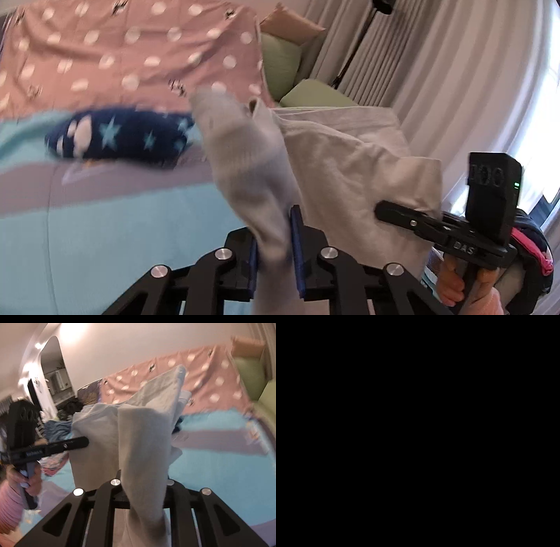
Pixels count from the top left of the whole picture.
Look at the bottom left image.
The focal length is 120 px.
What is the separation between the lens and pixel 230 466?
0.275 meters

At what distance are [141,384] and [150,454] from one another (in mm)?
1142

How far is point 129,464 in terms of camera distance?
0.077 meters

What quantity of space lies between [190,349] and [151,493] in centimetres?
124.5

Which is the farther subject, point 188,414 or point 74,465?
point 188,414

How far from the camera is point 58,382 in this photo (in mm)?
3161

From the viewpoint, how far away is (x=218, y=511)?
0.170ft

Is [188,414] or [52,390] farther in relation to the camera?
[52,390]

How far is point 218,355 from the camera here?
71.7cm

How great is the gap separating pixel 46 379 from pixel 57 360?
42.77 inches

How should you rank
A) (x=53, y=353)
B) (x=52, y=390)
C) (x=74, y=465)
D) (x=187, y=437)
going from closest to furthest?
(x=74, y=465), (x=187, y=437), (x=53, y=353), (x=52, y=390)

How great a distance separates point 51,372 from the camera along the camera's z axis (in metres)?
2.742

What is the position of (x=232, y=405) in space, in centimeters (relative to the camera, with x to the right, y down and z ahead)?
(63.3, -19.1, 61.6)

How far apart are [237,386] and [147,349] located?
96.2 cm

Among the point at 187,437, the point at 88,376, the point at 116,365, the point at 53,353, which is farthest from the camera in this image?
the point at 53,353

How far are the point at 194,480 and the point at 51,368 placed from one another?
14.308ft

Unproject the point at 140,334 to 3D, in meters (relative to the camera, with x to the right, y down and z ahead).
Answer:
(0.020, -1.088, 0.988)

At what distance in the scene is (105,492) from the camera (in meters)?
0.075

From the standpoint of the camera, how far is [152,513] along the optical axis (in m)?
0.071

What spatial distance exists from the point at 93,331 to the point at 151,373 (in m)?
1.103

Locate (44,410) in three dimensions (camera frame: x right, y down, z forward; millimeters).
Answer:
(-2716, -668, 2679)

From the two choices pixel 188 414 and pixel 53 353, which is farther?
pixel 53 353

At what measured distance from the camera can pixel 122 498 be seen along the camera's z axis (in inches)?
3.00
